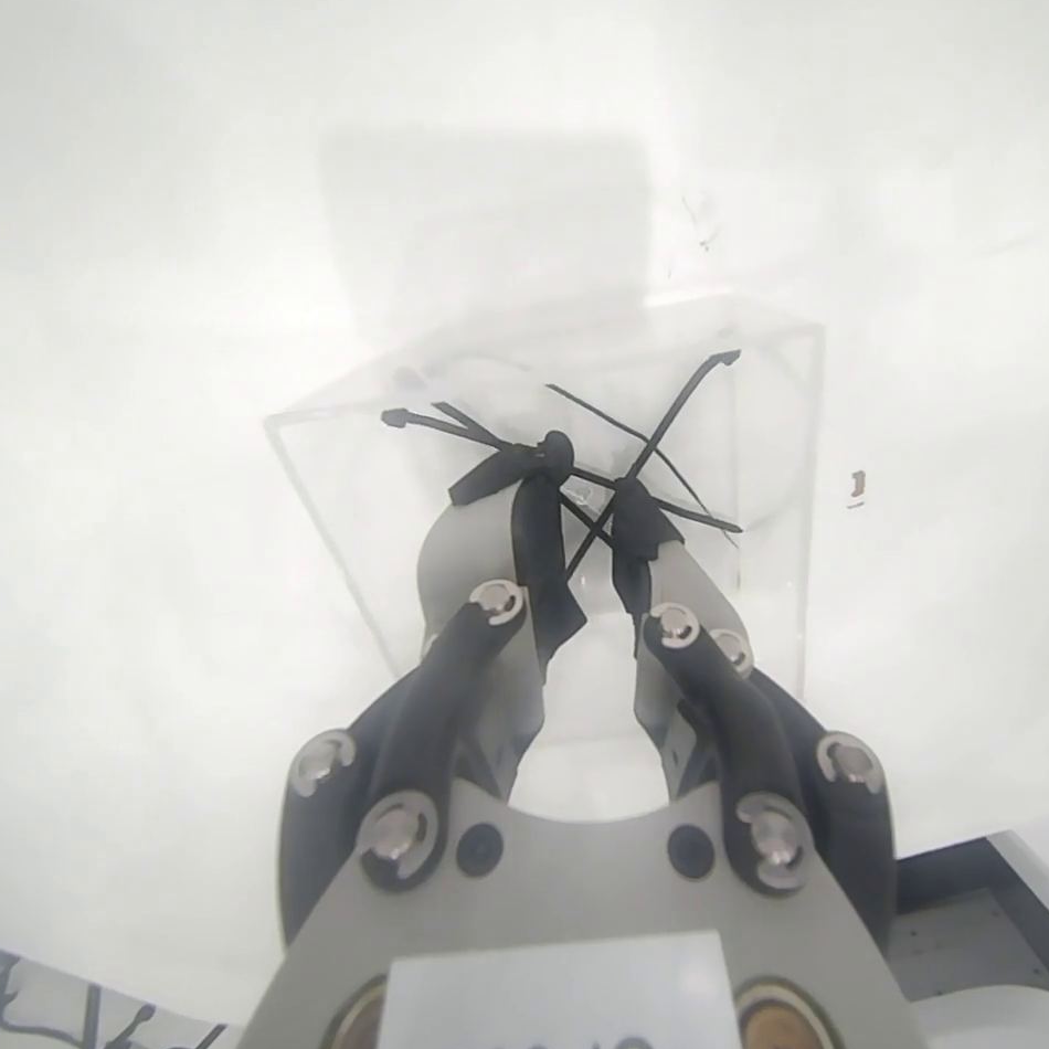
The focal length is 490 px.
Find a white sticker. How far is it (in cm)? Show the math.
Location: (625, 1013)
Edges: (384, 1009), (733, 1009)
Size in the image = 733 − 384 = 349 px
True size ≈ 3.3 cm
Distance = focal length × true size / size in the image = 490 × 3.3 / 349 = 4.6 cm
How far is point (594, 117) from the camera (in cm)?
9.9
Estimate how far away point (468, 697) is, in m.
0.077
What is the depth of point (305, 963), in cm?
5.0
